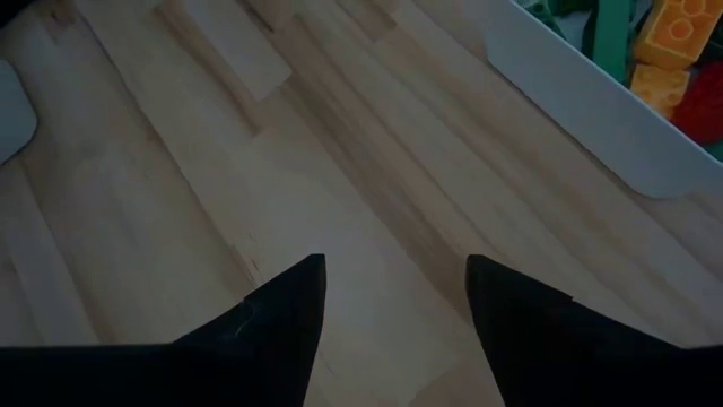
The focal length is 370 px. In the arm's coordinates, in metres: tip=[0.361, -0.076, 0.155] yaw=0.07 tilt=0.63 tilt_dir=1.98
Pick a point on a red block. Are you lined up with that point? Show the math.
Red block: pixel (698, 111)
Going straight down, the gripper lands at: (434, 283)
Error right in the image ≈ 0.163 m
Error up in the image ≈ 0.100 m
Image right, in the arm's axes = (cos(yaw), sin(yaw)) = (cos(0.07), sin(0.07)) = (0.998, 0.070)
Image up, in the arm's axes = (-sin(yaw), cos(yaw)) = (-0.070, 0.998)
Move = error right · image right + error up · image up = 0.163 · (0.998, 0.070) + 0.100 · (-0.070, 0.998) = (0.156, 0.111) m
Target = tip + move = (0.361, -0.076) + (0.156, 0.111) = (0.517, 0.035) m
Length of the move = √(0.156² + 0.111²) = 0.191 m
Lined up (within 0.02 m)? 0.191 ≥ 0.02, so no
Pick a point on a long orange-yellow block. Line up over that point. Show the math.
Long orange-yellow block: pixel (659, 85)
Going straight down, the gripper lands at: (434, 283)
Error right in the image ≈ 0.150 m
Error up in the image ≈ 0.125 m
Image right, in the arm's axes = (cos(yaw), sin(yaw)) = (cos(0.07), sin(0.07)) = (0.998, 0.070)
Image up, in the arm's axes = (-sin(yaw), cos(yaw)) = (-0.070, 0.998)
Move = error right · image right + error up · image up = 0.150 · (0.998, 0.070) + 0.125 · (-0.070, 0.998) = (0.141, 0.135) m
Target = tip + move = (0.361, -0.076) + (0.141, 0.135) = (0.502, 0.059) m
Length of the move = √(0.141² + 0.135²) = 0.195 m
Lined up before moving (within 0.02 m)? 0.195 ≥ 0.02, so no
